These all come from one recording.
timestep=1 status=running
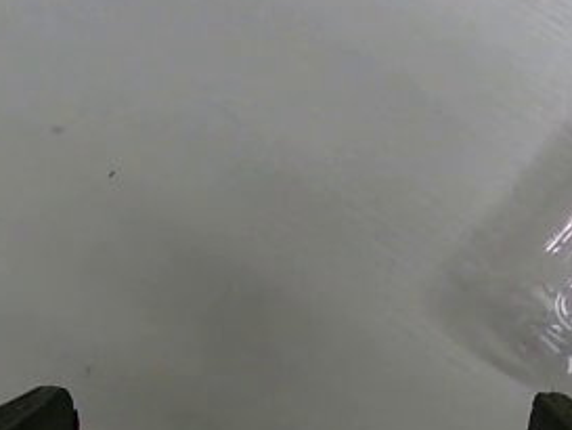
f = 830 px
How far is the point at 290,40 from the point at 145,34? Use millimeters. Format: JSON {"result_mm": 57}
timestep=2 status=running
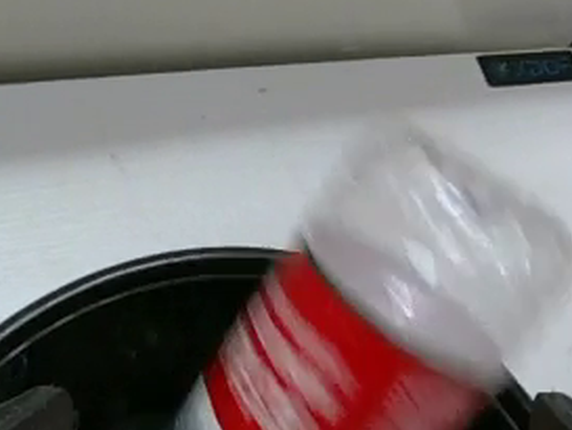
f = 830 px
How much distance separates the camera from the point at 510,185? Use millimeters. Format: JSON {"result_mm": 687}
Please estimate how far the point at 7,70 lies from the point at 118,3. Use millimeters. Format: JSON {"result_mm": 96}
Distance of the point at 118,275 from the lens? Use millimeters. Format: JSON {"result_mm": 272}
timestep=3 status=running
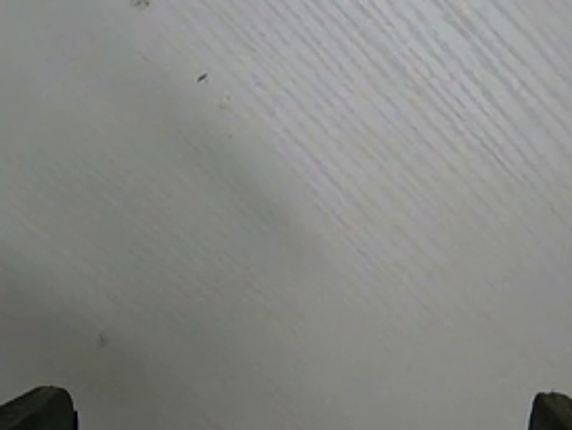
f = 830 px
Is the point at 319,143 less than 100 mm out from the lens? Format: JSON {"result": false}
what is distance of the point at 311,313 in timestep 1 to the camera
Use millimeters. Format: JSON {"result_mm": 344}
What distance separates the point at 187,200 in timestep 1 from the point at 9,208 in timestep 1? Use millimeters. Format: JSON {"result_mm": 77}
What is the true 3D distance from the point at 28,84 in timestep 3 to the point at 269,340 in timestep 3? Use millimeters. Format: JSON {"result_mm": 107}
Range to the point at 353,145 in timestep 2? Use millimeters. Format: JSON {"result_mm": 660}
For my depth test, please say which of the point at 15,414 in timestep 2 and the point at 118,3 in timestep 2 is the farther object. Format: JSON {"result": "point at 118,3 in timestep 2"}
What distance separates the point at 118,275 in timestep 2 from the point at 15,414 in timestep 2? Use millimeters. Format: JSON {"result_mm": 147}
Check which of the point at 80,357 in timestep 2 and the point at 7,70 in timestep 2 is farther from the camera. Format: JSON {"result": "point at 7,70 in timestep 2"}
